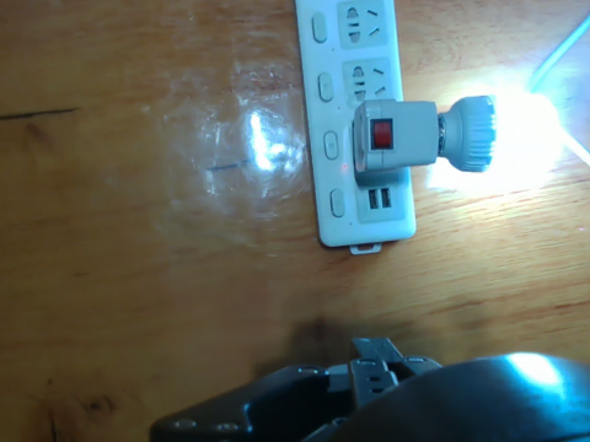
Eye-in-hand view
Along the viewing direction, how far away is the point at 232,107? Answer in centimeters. 43.1
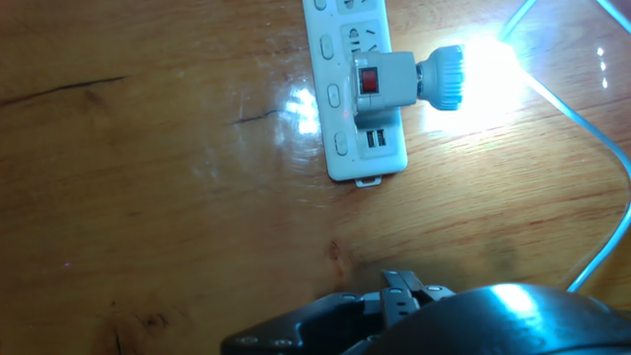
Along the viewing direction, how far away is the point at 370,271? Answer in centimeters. 41.7
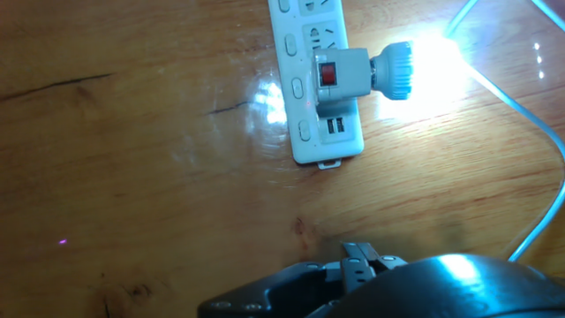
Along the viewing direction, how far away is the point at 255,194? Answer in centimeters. 42.0
